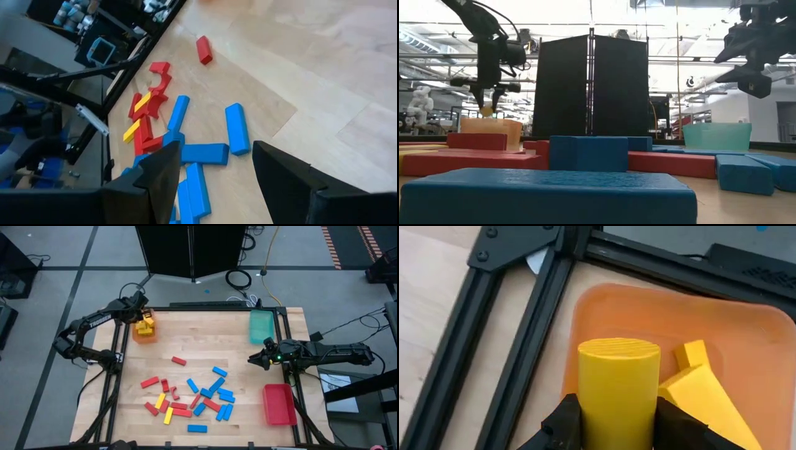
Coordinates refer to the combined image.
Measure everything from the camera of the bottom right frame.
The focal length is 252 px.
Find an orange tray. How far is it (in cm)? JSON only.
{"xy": [761, 366], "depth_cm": 20.3}
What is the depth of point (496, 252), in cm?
19.4
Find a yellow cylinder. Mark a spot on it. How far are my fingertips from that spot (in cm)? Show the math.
Where the fingertips would meet: at (615, 413), depth ≈ 11.0 cm
Yellow cylinder: at (617, 404), depth ≈ 8.1 cm
Ahead = object depth - fingertip depth = 8.1 - 11.0 = -2.9 cm
Right of the fingertips ≈ -0.2 cm
Down from the fingertips ≈ -0.7 cm
Distance = √(ahead² + right² + down²) = √((-2.9)² + (-0.2)² + (-0.7)²) = 3.0 cm
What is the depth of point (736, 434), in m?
0.144
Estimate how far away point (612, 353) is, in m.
0.082
